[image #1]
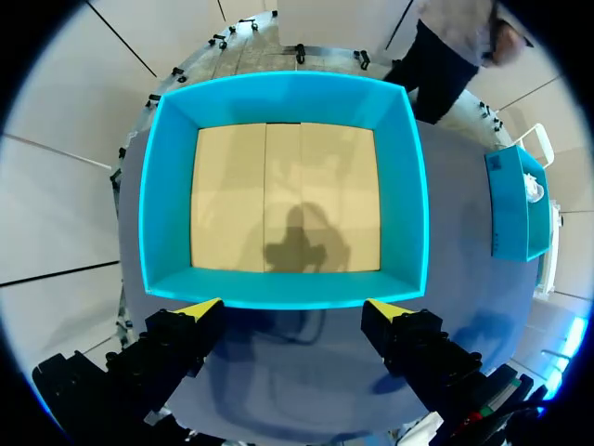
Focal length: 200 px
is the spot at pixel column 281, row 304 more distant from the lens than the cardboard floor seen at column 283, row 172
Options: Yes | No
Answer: No
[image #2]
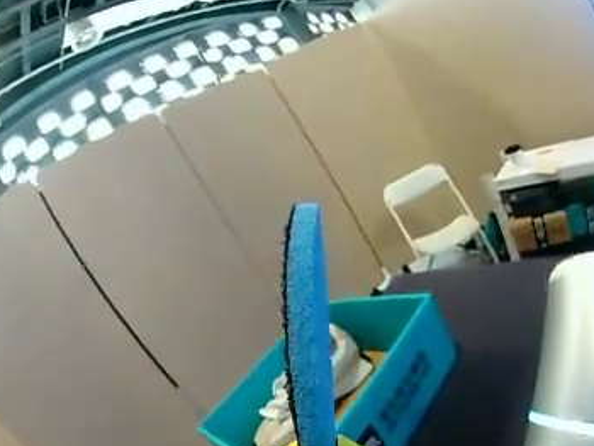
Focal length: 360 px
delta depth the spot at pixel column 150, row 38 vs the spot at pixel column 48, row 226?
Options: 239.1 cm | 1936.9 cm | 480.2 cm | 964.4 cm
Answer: 480.2 cm
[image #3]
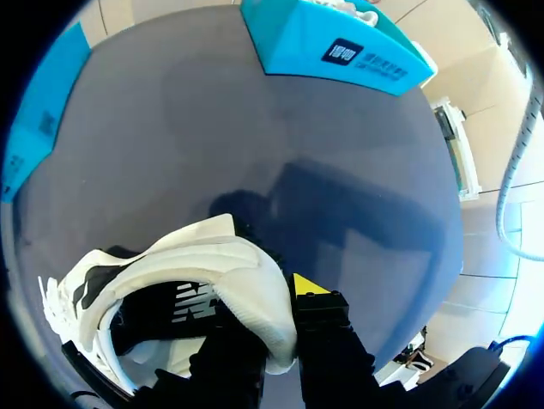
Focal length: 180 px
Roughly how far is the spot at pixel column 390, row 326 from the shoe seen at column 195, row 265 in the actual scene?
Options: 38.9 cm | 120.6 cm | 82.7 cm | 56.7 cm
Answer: 38.9 cm
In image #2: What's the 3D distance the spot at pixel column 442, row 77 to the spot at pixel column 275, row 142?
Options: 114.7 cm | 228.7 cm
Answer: 114.7 cm
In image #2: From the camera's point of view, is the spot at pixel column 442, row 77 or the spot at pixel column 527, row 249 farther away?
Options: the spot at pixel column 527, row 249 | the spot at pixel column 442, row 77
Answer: the spot at pixel column 442, row 77
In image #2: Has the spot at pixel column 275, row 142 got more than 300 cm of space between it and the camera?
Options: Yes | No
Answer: No
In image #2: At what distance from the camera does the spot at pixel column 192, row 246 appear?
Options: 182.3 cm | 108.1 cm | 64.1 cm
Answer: 182.3 cm
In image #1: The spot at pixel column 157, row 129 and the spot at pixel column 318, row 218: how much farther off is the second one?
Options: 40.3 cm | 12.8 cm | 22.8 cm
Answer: 12.8 cm
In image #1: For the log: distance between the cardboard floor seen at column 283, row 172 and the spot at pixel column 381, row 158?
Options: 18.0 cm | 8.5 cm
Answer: 18.0 cm
